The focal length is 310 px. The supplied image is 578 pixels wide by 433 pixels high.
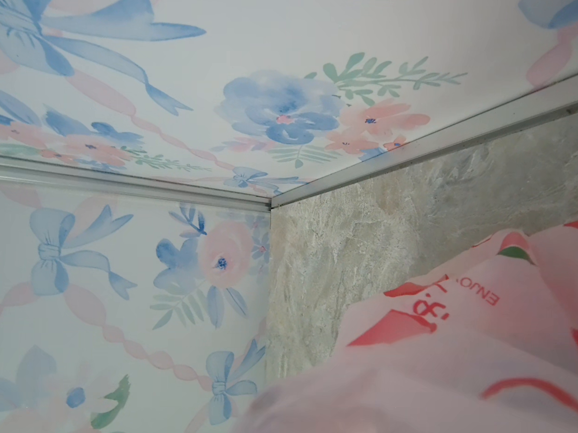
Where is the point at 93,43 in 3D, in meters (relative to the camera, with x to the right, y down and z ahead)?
(-0.156, -0.132, 0.277)

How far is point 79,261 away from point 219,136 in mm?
384

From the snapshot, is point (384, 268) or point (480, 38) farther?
point (384, 268)

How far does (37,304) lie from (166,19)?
21.69 inches

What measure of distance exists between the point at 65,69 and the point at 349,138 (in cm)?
29.8

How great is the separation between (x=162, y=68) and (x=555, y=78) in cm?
34.3

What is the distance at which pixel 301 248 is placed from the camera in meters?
0.578

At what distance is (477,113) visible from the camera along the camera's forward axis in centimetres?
30.8

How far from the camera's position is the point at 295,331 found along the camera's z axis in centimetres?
56.9

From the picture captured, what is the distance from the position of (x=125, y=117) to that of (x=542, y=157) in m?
0.443

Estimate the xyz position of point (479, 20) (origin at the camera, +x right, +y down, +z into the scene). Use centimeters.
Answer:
(13.1, -12.6, 20.4)

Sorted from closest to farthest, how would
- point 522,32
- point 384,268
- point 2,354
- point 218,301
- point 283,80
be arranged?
point 522,32 < point 283,80 < point 384,268 < point 2,354 < point 218,301

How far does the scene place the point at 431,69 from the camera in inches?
10.13

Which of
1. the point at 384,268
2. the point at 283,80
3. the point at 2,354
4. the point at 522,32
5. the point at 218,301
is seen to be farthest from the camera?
the point at 218,301

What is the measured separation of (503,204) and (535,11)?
0.456ft

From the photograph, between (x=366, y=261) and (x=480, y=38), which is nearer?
(x=480, y=38)

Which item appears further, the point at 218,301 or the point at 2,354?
the point at 218,301

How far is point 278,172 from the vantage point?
0.570m

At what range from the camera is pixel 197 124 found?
1.336 ft

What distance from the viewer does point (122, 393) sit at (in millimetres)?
614

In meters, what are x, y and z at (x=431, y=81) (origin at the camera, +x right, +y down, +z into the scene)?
(0.129, -0.113, 0.271)

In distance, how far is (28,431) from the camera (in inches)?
21.55

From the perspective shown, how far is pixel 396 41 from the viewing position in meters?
0.233
